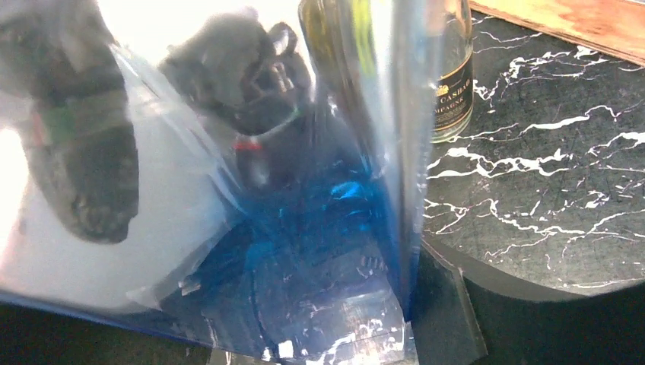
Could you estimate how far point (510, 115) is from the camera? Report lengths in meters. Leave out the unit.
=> 0.367
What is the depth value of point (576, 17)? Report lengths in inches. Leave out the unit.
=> 14.8
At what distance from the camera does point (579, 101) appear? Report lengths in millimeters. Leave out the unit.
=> 345
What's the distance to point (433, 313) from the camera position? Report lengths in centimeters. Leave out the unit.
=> 9.2
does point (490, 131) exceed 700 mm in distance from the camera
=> no
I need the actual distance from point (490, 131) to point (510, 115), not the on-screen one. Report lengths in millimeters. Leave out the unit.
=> 29
